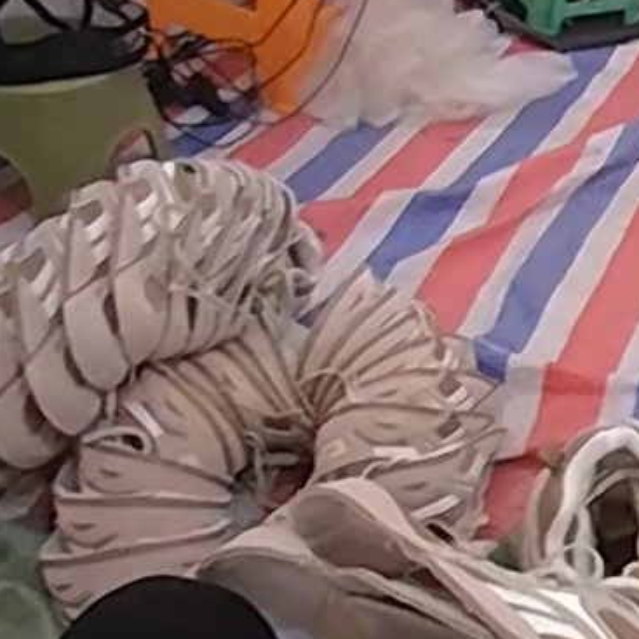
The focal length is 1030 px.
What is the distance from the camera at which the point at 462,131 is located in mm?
1931

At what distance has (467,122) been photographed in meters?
1.947

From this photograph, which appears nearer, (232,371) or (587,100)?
(232,371)

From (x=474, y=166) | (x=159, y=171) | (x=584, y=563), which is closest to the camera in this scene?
(x=584, y=563)

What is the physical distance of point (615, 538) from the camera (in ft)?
2.674

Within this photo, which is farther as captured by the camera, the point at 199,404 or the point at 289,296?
the point at 289,296

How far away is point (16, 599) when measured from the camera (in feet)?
3.577

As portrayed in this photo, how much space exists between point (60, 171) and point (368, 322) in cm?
93.1

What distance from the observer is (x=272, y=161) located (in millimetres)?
1888

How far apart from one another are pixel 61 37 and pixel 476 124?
752 millimetres

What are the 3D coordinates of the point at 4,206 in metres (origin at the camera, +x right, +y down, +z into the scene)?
(-0.563, -0.209, 1.952)

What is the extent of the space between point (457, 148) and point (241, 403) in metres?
0.891

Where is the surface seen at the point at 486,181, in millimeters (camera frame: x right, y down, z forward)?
(288, -238, 1742)

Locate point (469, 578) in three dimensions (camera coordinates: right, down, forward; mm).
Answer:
(88, 151, 603)

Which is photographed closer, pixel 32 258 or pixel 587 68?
pixel 32 258

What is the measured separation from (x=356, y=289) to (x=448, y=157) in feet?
2.439

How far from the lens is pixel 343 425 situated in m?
1.133

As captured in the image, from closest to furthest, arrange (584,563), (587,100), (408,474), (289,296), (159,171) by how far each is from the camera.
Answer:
(584,563) → (408,474) → (159,171) → (289,296) → (587,100)

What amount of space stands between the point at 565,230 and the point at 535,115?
13.85 inches

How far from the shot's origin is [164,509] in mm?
1099

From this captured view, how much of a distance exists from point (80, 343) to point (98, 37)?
0.855 m

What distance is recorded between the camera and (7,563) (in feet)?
3.796

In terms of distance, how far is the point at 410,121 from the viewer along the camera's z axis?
1.960 meters
